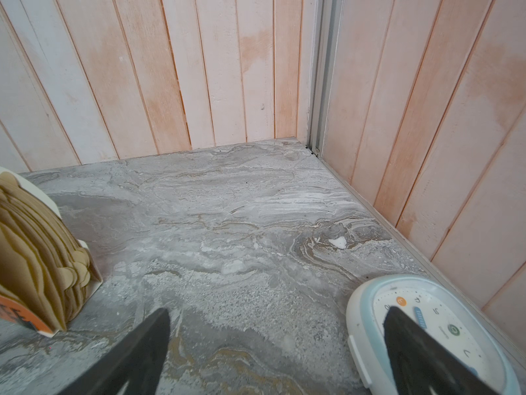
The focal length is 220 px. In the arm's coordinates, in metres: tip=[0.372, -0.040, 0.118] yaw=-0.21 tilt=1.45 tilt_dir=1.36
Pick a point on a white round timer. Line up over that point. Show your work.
White round timer: pixel (454, 342)
Going straight down, the gripper lands: below the picture
Offset right in the picture ≈ 0.125 m
Offset up in the picture ≈ 0.022 m
Picture right, in the arm's axes = (cos(yaw), sin(yaw)) = (cos(-0.21), sin(-0.21)) = (0.978, -0.208)
Picture up, in the arm's axes = (-sin(yaw), cos(yaw)) = (0.208, 0.978)
Move = offset right × picture right + offset up × picture up = 0.125 × (0.978, -0.208) + 0.022 × (0.208, 0.978) = (0.127, -0.004) m
Target = tip + move = (0.372, -0.040) + (0.127, -0.004) = (0.499, -0.044) m
Distance to move = √(0.127² + (-0.004)²) = 0.127 m
Lined up to begin with (within 0.02 m)? 0.127 ≥ 0.02, so no
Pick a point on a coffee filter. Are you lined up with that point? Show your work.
Coffee filter: pixel (20, 246)
Going straight down, the gripper lands: below the picture
Offset right in the picture ≈ -0.206 m
Offset up in the picture ≈ 0.078 m
Picture right, in the arm's axes = (cos(yaw), sin(yaw)) = (cos(-0.21), sin(-0.21)) = (0.978, -0.208)
Picture up, in the arm's axes = (-sin(yaw), cos(yaw)) = (0.208, 0.978)
Move = offset right × picture right + offset up × picture up = -0.206 × (0.978, -0.208) + 0.078 × (0.208, 0.978) = (-0.185, 0.119) m
Target = tip + move = (0.372, -0.040) + (-0.185, 0.119) = (0.187, 0.079) m
Distance to move = √((-0.185)² + 0.119²) = 0.220 m
Lined up (within 0.02 m)? 0.220 ≥ 0.02, so no
